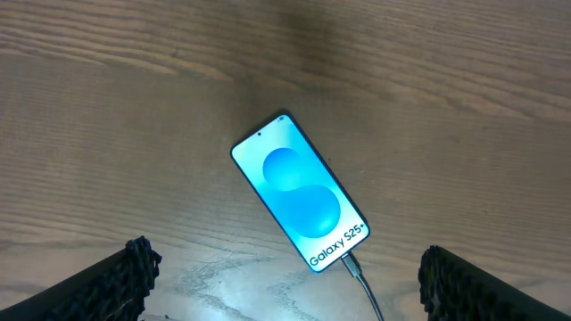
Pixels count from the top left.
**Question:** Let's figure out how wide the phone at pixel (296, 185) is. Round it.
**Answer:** 8 centimeters, roughly.

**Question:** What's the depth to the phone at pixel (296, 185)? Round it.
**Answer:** I'd say 30 centimeters.

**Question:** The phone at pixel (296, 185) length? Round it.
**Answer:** Roughly 16 centimeters at its longest.

